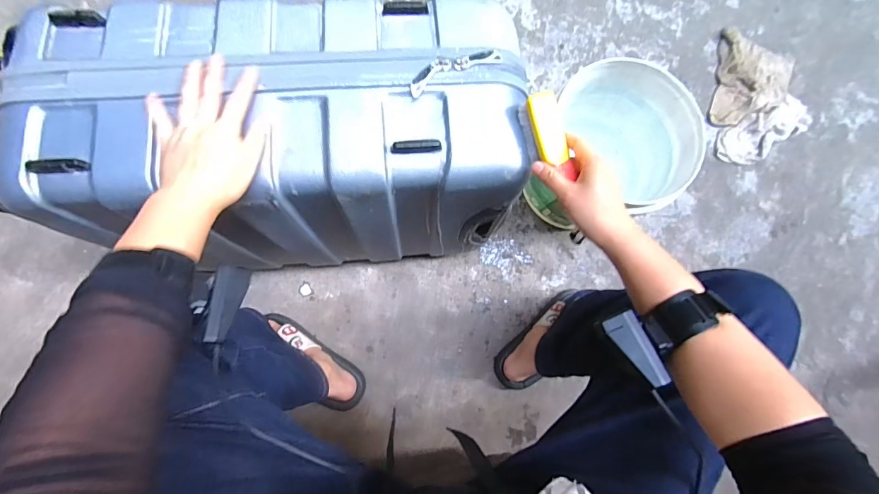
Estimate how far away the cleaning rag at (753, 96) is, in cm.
96.3
